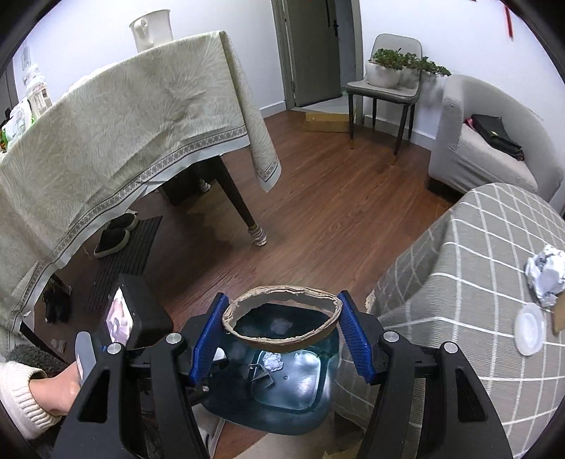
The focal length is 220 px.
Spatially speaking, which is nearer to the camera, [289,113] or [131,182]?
[131,182]

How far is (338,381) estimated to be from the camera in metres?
0.227

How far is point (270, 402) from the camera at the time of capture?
0.462m

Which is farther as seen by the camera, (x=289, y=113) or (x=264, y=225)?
(x=289, y=113)

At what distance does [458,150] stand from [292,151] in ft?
3.245

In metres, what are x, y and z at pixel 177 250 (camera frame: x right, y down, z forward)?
(-0.461, 0.057, 0.878)

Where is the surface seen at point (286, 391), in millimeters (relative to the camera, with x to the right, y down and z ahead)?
(12, 414, 481)

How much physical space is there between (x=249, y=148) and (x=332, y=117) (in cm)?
126.3

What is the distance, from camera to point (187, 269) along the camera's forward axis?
808 millimetres

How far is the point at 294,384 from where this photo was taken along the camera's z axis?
0.493 metres

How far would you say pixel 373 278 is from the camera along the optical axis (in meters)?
0.688

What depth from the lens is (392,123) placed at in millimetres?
1342

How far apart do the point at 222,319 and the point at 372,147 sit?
58.21 inches

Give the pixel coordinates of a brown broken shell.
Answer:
(282,324)

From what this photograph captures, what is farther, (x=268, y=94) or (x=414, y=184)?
(x=268, y=94)

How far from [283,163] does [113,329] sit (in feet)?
4.044

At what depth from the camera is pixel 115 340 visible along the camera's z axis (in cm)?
11.9

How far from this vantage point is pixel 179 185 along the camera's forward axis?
104.9cm

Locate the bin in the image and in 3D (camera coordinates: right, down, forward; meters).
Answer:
(299, 387), at (0.049, 0.406, 0.484)
